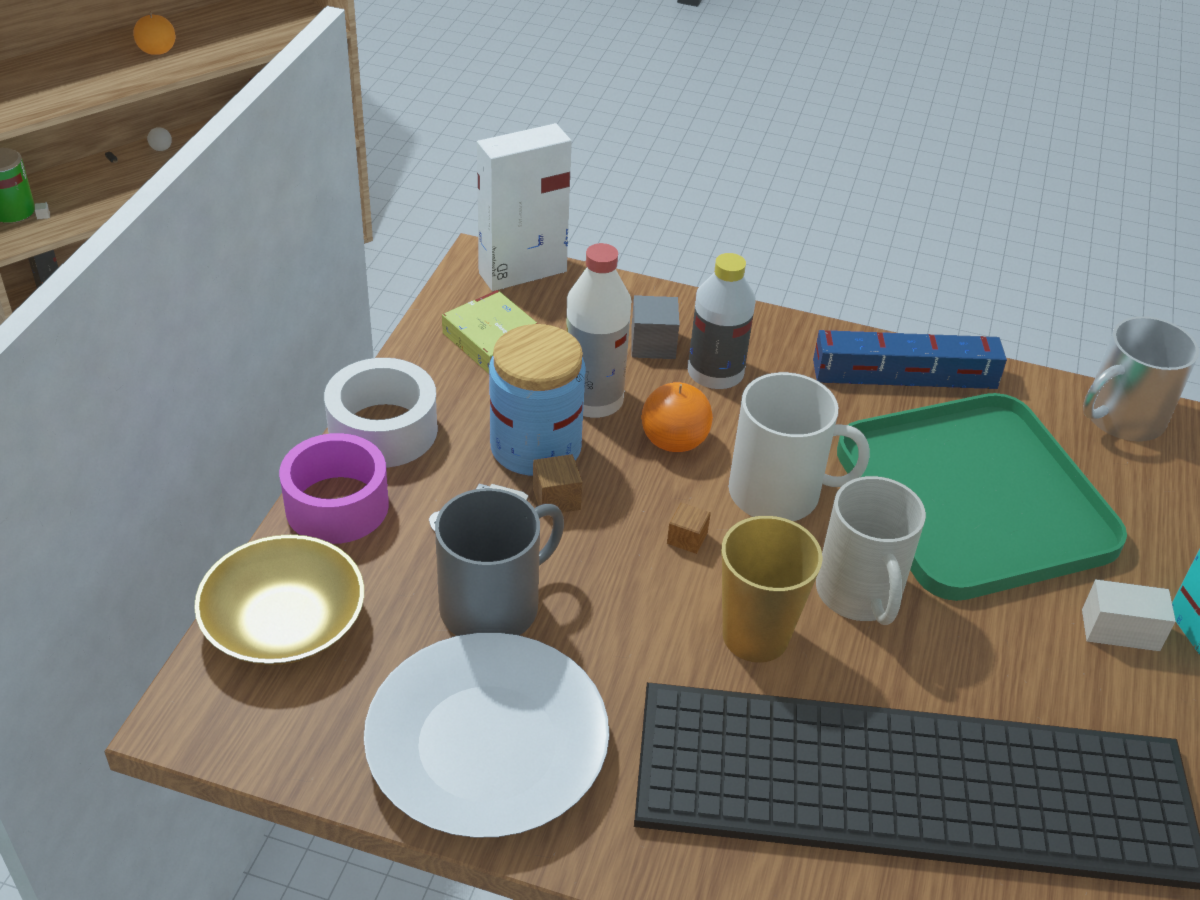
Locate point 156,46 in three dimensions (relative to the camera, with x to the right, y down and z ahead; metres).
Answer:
(-0.755, -0.687, 2.386)

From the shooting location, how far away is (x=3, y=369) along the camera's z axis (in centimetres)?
107.3

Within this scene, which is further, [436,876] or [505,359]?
[436,876]

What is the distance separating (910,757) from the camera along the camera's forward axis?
111.0 centimetres

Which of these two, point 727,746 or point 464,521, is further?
point 464,521

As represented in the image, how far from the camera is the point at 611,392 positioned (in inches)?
54.68

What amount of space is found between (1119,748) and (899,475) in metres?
0.343

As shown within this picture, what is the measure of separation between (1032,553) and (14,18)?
1926 millimetres

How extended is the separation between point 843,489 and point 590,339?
0.957 ft

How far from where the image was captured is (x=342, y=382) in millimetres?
1354

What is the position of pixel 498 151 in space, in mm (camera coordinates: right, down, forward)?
(-104, -306, 1438)

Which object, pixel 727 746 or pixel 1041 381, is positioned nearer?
pixel 727 746

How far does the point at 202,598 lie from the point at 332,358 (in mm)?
562

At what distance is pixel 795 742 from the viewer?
3.672 feet

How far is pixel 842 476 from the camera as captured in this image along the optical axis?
131.4 cm

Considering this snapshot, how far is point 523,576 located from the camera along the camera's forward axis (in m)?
1.152

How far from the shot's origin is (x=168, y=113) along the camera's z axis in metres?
2.637
